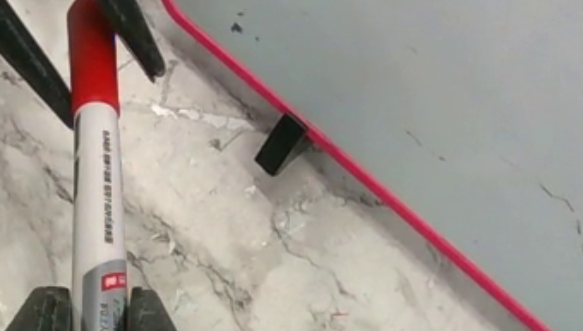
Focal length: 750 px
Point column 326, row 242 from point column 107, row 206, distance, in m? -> 0.239 m.
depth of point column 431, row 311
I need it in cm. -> 36.9 cm.
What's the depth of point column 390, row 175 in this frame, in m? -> 0.348 m.
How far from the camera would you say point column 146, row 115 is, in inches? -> 15.2 in.
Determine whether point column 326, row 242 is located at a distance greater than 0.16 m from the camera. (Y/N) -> Y.
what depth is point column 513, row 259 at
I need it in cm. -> 33.5 cm.
